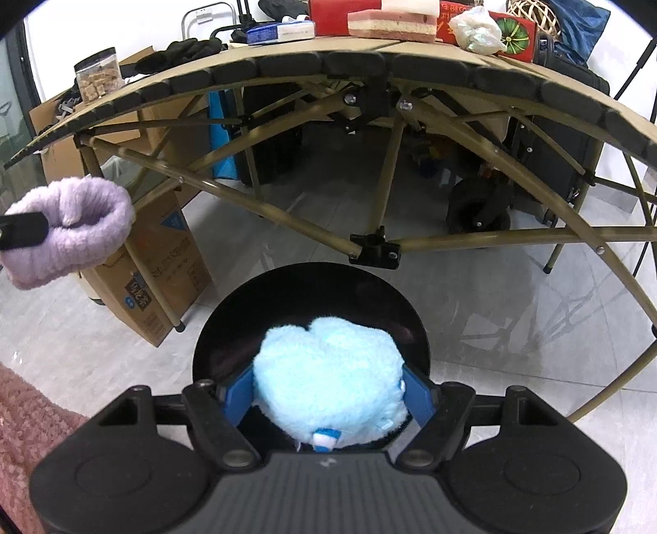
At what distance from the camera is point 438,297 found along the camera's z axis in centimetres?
64.1

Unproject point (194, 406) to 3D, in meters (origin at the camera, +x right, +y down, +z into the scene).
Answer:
(-0.039, 0.032, 0.078)

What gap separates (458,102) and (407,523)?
0.734m

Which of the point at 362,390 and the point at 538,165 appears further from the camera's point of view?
the point at 538,165

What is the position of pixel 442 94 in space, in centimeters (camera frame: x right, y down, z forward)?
(24.5, -44.6, 53.2)

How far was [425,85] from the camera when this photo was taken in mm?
100

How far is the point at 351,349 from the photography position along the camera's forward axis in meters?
0.130

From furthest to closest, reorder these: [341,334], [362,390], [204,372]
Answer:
[204,372]
[341,334]
[362,390]

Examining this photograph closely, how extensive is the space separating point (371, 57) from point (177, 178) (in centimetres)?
25.5

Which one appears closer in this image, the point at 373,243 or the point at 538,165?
the point at 373,243

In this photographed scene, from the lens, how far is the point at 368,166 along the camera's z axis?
1.035 meters

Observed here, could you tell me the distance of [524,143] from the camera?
50.8 cm

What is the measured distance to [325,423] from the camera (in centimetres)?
10.8

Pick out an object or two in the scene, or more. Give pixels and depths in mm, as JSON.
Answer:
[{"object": "black round bin", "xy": [230, 329], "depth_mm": 319}]

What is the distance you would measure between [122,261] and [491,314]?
74.4 centimetres

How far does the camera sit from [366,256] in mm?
285

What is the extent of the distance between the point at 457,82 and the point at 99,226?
204 mm

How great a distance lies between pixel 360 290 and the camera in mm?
333
